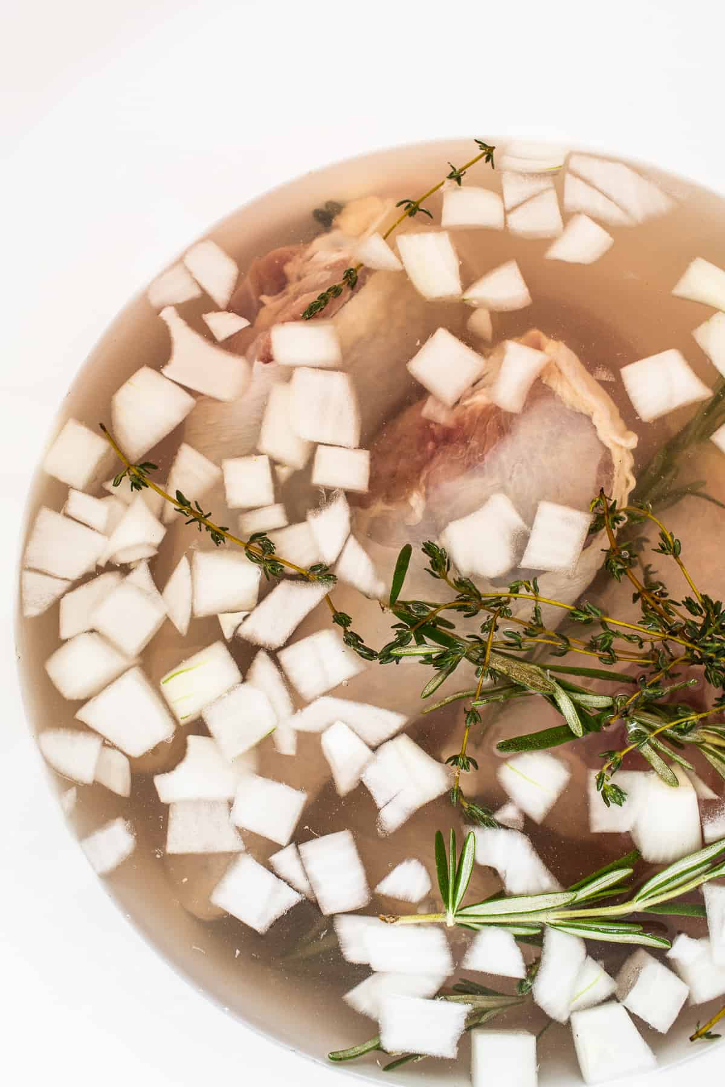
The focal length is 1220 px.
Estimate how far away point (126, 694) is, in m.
0.314
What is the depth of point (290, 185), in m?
0.353
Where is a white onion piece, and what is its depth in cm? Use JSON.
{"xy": [623, 186], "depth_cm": 33.3}
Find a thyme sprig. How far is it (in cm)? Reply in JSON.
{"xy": [406, 213], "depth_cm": 32.1}
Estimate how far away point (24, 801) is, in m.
0.350
